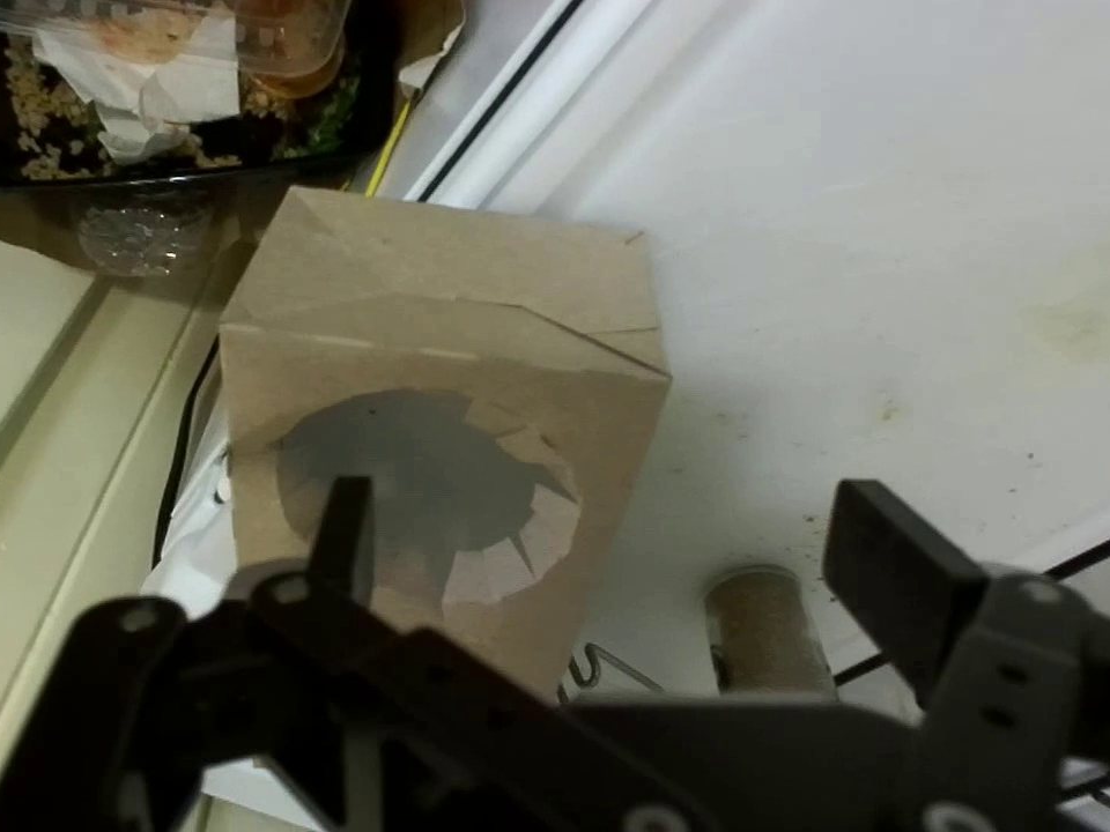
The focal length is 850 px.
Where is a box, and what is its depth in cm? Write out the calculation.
Pixel: (450, 354)
Opposite edges: (221, 364), (636, 478)
Size in pixels = sqrt((636 - 221)**2 + (478 - 364)**2) = 430 px
True size ~ 10.6 cm
Distance = focal length * true size / size in pixels = 850 * 10.6 / 430 = 21.0 cm
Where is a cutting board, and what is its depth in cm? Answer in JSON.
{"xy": [894, 276], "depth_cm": 25.8}
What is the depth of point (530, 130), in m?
0.247
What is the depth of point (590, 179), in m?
0.244
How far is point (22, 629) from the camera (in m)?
0.402
